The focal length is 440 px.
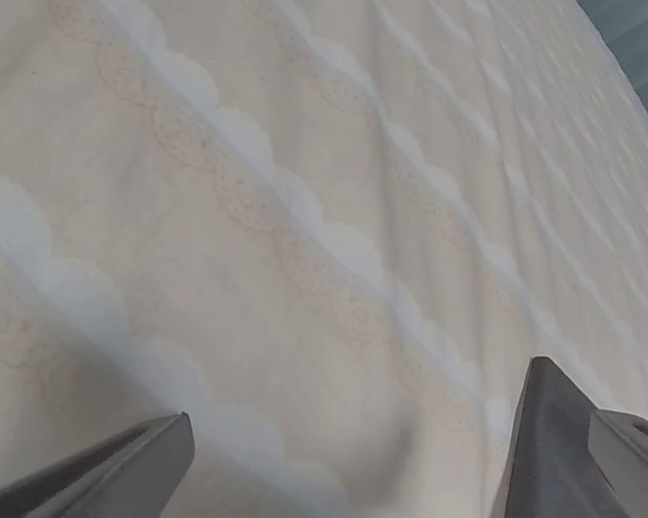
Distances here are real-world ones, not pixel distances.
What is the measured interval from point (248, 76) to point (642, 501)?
179 mm

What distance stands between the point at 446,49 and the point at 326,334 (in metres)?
0.226

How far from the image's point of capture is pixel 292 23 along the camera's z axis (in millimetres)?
186

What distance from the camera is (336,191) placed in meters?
0.171

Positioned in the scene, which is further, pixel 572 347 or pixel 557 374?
pixel 572 347

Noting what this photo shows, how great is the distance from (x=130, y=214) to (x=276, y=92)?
8.0cm

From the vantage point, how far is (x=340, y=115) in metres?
0.186

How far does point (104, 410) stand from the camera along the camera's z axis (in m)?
0.102

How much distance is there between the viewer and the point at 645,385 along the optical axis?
0.313 meters

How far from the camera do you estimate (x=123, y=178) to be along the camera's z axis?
0.123m

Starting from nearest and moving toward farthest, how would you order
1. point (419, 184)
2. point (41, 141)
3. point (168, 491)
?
point (168, 491) < point (41, 141) < point (419, 184)

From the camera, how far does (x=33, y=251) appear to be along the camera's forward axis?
103 mm

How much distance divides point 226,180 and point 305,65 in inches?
2.95

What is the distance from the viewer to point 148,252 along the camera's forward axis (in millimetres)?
122

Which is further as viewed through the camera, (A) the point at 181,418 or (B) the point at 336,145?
(B) the point at 336,145

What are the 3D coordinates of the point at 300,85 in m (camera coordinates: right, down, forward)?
(-0.011, -0.073, 0.177)

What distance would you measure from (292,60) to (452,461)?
0.591 ft

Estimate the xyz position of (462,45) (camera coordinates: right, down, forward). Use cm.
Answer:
(10.1, -15.9, 29.1)

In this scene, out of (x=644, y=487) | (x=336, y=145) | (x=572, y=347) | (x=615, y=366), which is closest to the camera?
(x=644, y=487)

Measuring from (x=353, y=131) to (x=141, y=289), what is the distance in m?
0.115

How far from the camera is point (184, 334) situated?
121 millimetres

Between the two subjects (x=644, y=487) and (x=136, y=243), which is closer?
(x=644, y=487)

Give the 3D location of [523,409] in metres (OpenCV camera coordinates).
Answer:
(0.096, 0.076, 0.197)
